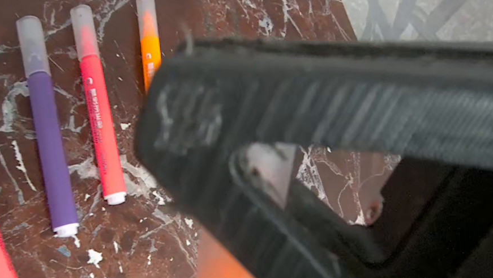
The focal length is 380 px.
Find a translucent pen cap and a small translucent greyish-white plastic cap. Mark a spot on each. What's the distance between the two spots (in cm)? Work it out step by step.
Translucent pen cap: pixel (82, 15), depth ~ 27.7 cm
Small translucent greyish-white plastic cap: pixel (29, 29), depth ~ 24.9 cm
Offset in the image plane ~ 3.2 cm
Depth offset = 27.7 - 24.9 = 2.8 cm
Total distance = sqrt(offset in the image plane**2 + depth offset**2) = sqrt(3.2**2 + 2.8**2) = 4.3 cm
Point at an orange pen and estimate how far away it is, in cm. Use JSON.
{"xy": [146, 3], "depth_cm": 32.0}
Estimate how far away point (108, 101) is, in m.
0.276
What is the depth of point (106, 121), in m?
0.268
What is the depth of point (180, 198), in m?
0.058
